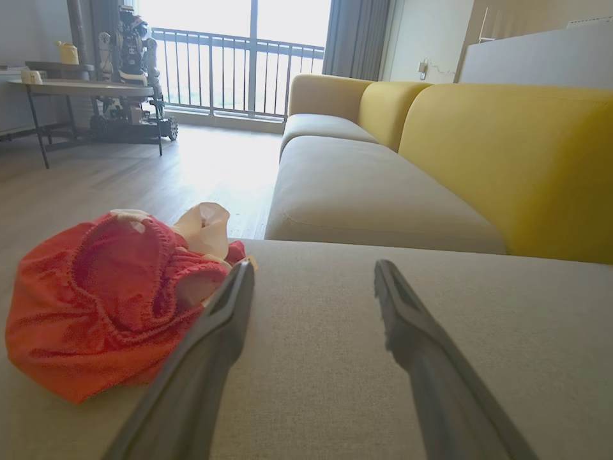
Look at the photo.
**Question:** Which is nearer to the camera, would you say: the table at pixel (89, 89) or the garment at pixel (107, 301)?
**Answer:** garment

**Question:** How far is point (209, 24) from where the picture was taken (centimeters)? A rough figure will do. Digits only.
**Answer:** 361

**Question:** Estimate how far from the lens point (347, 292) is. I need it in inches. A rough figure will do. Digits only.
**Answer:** 15

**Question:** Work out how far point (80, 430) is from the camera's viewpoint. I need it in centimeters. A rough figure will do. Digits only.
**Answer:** 22

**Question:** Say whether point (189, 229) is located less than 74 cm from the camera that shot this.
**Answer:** yes

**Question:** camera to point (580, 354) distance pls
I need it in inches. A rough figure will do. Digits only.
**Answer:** 12

